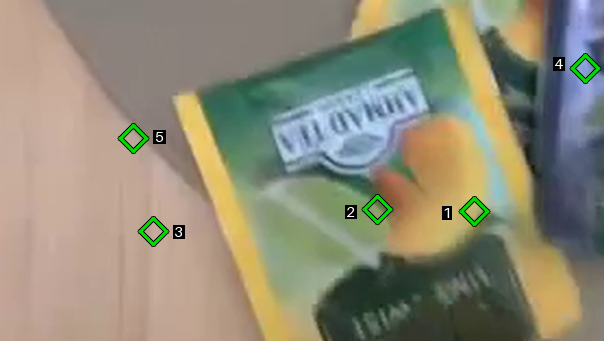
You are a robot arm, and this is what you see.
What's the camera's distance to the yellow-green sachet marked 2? 14.7 centimetres
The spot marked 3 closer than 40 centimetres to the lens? yes
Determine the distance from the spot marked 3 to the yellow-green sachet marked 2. 4.7 centimetres
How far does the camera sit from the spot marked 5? 15.6 centimetres
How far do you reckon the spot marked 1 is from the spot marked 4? 3.9 centimetres
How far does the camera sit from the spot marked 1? 14.7 centimetres
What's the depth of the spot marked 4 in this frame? 14.7 centimetres
